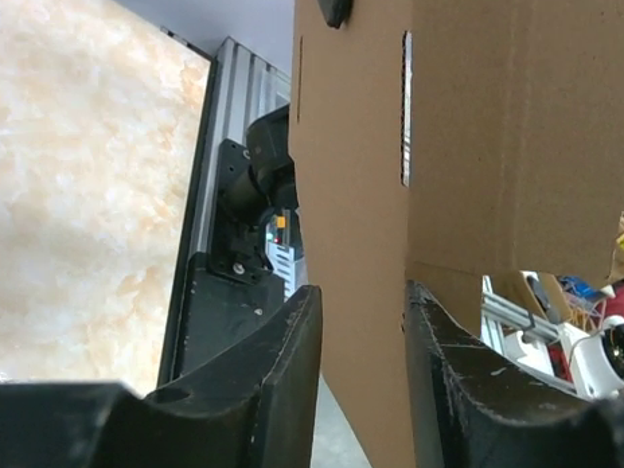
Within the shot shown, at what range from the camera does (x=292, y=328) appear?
107 mm

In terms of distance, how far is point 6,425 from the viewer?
0.035 metres

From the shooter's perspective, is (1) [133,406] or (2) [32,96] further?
(2) [32,96]

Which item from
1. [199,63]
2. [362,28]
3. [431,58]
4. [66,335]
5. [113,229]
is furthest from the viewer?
[199,63]

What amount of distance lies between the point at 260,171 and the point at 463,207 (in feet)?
1.387

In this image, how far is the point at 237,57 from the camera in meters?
0.800

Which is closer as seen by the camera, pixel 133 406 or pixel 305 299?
pixel 133 406

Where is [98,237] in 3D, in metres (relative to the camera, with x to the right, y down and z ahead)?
(-0.198, 0.003, 0.508)

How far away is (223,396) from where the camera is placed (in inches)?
2.90

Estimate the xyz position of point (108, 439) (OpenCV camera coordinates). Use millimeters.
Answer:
(-13, 13, 35)

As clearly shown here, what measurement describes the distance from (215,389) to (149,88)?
63.3 cm

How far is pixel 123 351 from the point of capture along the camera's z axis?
0.471 m

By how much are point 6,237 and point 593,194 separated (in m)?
0.461

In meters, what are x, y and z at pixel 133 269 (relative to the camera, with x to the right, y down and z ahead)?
(-0.168, 0.034, 0.516)

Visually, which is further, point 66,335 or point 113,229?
point 113,229

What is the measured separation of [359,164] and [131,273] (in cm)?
39.1

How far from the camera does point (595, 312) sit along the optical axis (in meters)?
2.994

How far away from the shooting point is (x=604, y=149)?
0.391 ft

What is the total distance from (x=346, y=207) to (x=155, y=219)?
0.406 m

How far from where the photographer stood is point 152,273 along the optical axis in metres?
0.527

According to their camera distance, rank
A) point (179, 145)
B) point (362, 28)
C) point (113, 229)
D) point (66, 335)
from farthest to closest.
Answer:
1. point (179, 145)
2. point (113, 229)
3. point (66, 335)
4. point (362, 28)

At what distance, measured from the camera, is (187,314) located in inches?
20.77

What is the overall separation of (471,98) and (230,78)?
0.686 metres
